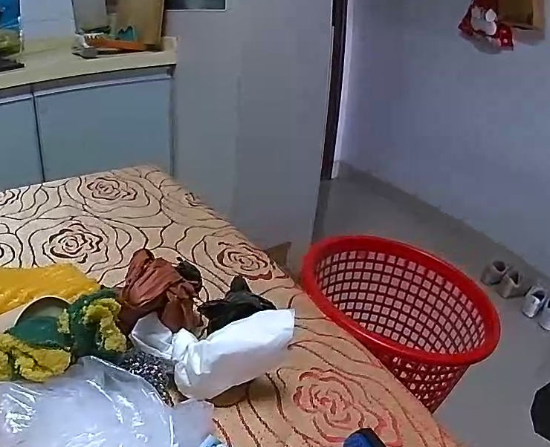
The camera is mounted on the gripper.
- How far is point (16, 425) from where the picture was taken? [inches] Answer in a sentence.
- Looking through the camera, point (16, 425) is about 5.7 in away.
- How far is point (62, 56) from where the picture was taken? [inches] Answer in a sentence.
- Looking through the camera, point (62, 56) is about 44.9 in away.
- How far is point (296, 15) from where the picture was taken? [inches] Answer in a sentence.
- Looking through the camera, point (296, 15) is about 41.2 in away.
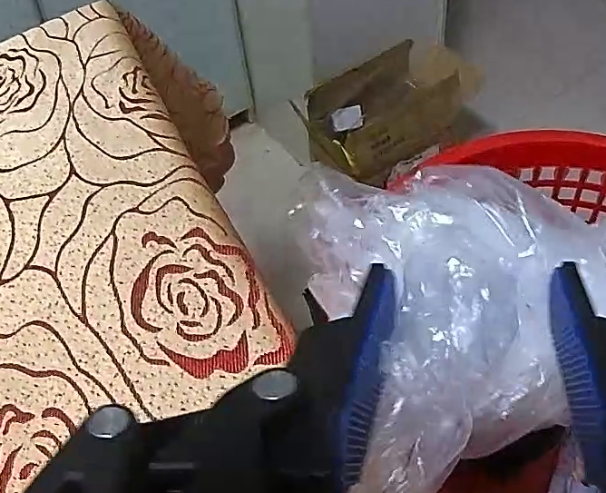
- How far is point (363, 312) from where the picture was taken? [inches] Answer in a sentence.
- Looking through the camera, point (363, 312) is about 4.2 in away.
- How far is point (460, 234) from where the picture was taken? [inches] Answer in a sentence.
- Looking through the camera, point (460, 234) is about 5.4 in away.
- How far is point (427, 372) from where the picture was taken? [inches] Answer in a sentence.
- Looking through the camera, point (427, 372) is about 4.7 in away.
